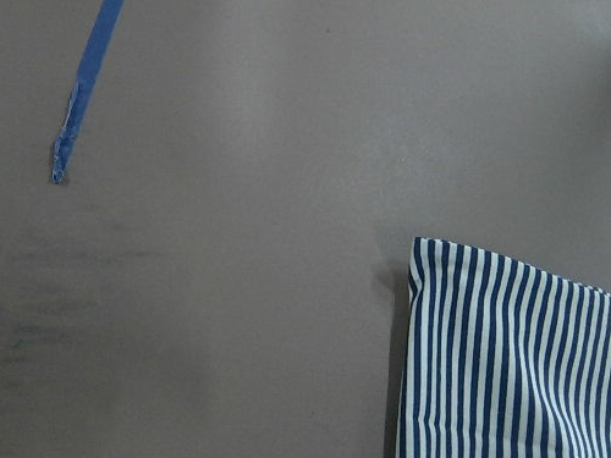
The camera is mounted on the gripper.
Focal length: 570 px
Of the spot at pixel 440,106 and the spot at pixel 77,305, the camera is farther from the spot at pixel 440,106.
The camera is separated from the spot at pixel 486,434 by 0.26 m.
Measured from the camera, the spot at pixel 260,415 is 0.24 m away.
